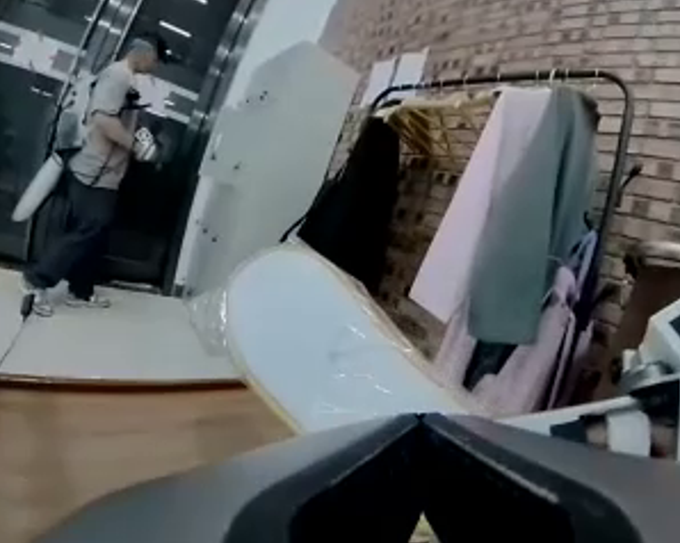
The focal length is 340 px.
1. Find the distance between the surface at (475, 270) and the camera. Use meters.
The camera is 0.566 m from the surface at (475, 270).
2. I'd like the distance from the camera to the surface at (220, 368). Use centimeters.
It's 184.9 cm away.
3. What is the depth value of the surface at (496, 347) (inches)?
27.2 in or so.
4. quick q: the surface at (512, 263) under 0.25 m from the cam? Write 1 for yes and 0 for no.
0
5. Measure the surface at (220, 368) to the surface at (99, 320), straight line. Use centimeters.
~79.8 cm
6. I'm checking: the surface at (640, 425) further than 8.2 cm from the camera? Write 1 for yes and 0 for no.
1
